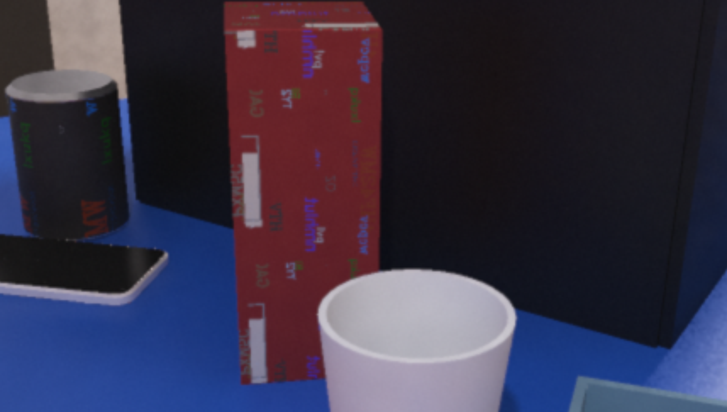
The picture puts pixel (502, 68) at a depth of 0.585 m.
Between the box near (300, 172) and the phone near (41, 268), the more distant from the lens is the phone.
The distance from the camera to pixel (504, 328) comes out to 0.391 m.
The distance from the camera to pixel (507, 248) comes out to 0.622 m.
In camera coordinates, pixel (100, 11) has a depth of 2.802 m.
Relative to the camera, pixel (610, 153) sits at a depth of 0.563 m.
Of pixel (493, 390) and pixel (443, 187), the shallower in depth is pixel (493, 390).
